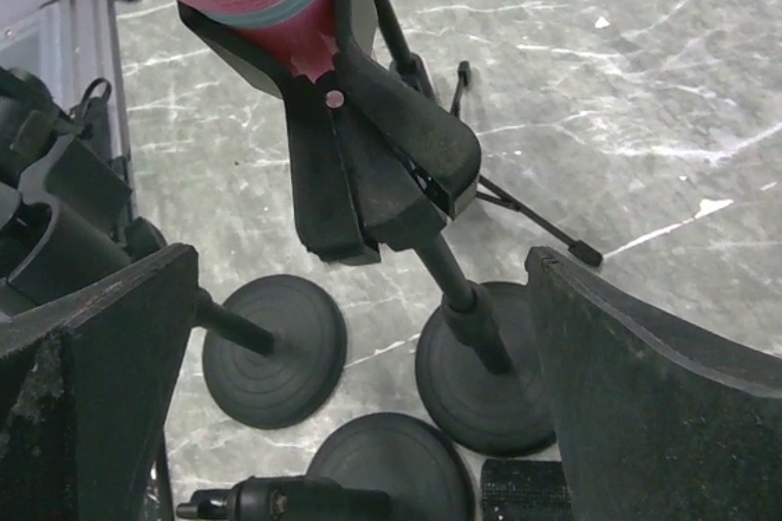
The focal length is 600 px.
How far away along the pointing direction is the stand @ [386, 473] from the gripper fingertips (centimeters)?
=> 2.1 cm
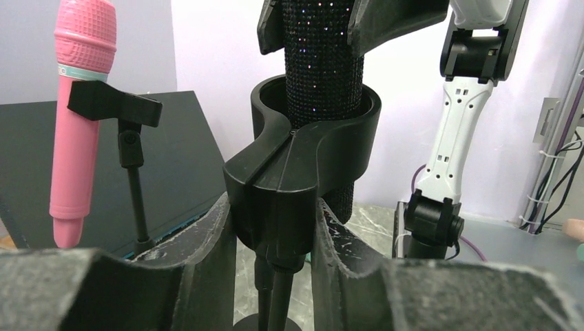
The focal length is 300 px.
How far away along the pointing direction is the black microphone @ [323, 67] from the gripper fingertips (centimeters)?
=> 3.6 cm
